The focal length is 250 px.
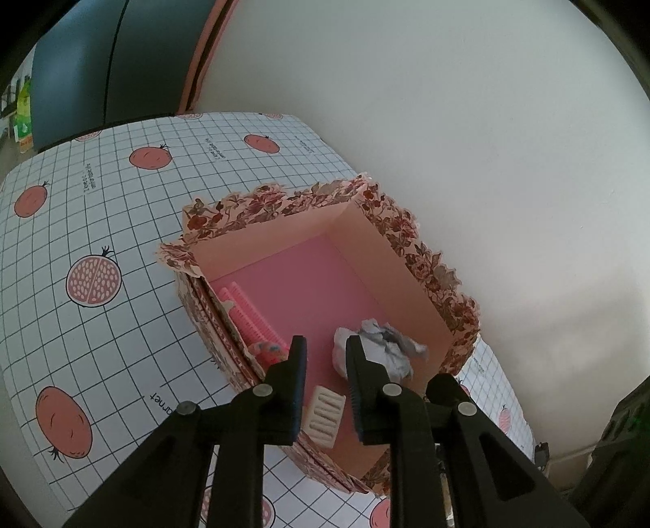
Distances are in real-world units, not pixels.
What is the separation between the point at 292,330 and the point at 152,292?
15.4 centimetres

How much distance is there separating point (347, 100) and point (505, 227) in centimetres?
48.4

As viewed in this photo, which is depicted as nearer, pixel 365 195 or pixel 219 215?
pixel 219 215

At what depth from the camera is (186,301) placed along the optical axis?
0.639 ft

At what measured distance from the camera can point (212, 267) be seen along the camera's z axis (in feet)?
0.735

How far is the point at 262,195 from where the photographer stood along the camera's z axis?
18.3cm

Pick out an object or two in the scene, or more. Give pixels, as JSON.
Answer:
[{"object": "pastel rainbow twisted hair tie", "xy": [266, 350]}]

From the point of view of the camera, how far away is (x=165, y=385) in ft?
0.571

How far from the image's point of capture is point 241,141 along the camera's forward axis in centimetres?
39.8

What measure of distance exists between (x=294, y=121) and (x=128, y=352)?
60.4 cm

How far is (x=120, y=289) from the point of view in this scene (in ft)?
0.620

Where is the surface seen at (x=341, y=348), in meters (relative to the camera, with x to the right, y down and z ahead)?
(0.017, 0.071, 0.246)

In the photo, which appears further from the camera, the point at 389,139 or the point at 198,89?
the point at 198,89

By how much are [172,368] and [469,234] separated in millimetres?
564

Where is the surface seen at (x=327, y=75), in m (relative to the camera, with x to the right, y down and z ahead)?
(0.010, -0.558, 0.521)

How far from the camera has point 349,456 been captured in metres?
0.188

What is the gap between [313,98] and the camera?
0.578 meters

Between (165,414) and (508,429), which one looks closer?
(165,414)
